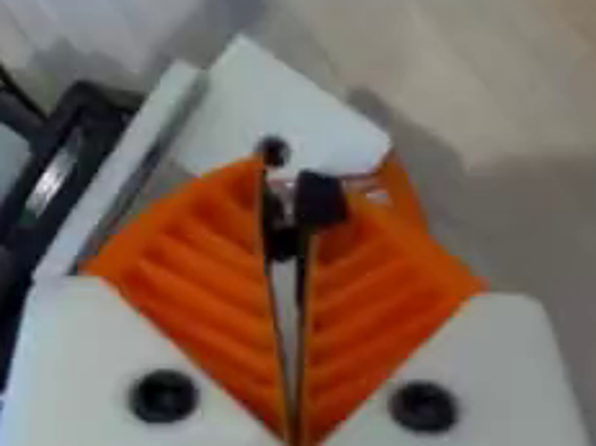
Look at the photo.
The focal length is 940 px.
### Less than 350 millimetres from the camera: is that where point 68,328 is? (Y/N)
Y

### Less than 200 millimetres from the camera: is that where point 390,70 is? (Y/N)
N

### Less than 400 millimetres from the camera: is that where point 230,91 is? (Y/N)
Y

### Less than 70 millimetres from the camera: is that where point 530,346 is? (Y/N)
N

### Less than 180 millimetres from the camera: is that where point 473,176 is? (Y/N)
N

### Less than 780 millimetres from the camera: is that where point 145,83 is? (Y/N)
Y

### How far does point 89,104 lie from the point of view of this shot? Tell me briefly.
About 246 millimetres from the camera.

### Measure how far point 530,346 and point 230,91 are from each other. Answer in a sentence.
The distance is about 123 millimetres.

